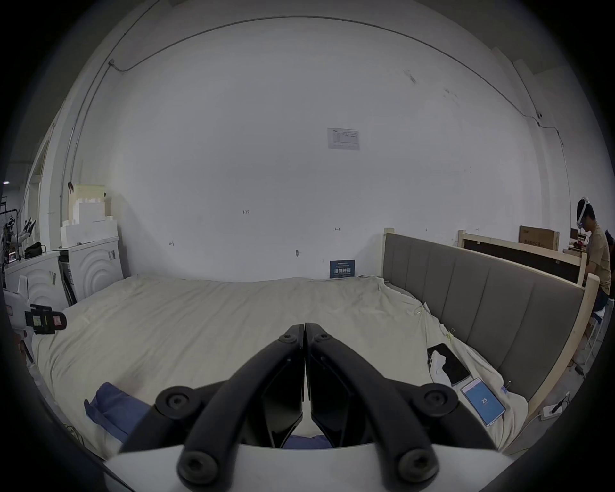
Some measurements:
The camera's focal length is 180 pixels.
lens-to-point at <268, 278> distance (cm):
122.6
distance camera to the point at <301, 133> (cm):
108.2
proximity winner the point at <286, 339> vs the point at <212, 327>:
point at <286, 339>
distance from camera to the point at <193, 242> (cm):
115.7
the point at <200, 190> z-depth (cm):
110.5
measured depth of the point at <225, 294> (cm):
92.4
